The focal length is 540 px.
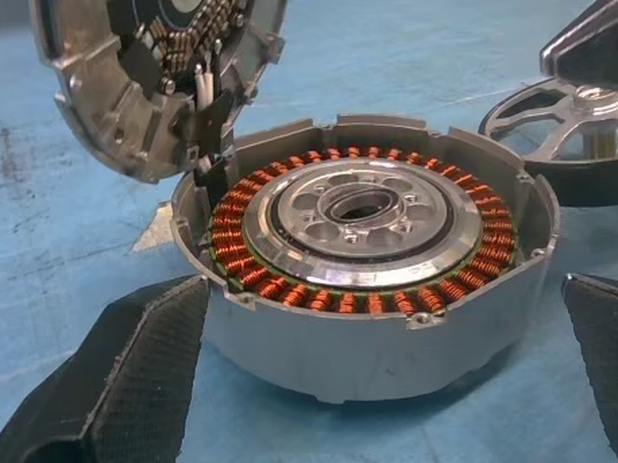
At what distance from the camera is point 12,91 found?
0.30 meters

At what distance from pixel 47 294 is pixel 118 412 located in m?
0.11

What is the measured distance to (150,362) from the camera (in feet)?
0.25

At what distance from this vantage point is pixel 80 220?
18.8cm

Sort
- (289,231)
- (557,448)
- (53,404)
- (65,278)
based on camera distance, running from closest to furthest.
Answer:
1. (53,404)
2. (557,448)
3. (289,231)
4. (65,278)

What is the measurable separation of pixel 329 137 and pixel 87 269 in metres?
0.09

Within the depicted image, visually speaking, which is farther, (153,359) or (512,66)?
(512,66)

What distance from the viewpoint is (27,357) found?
0.14 meters

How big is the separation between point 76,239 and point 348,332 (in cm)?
11.6

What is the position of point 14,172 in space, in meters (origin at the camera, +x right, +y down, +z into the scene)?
(-0.121, -0.024, 0.223)

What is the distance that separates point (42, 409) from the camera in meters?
0.06

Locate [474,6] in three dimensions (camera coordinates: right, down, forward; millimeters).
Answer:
(128, -174, 413)

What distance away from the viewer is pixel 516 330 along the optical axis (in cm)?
12.5

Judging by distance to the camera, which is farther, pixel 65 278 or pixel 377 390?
pixel 65 278

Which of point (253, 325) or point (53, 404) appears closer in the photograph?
point (53, 404)

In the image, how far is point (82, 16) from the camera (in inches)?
3.46

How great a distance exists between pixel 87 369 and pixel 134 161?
0.173ft

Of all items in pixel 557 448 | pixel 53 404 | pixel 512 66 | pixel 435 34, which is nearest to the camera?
pixel 53 404

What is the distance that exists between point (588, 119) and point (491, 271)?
0.302ft

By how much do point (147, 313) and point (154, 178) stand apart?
0.05 m

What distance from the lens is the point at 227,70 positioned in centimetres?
13.5

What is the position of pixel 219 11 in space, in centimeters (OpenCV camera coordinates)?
(-2.1, -5.1, 12.6)

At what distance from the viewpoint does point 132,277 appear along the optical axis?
161mm
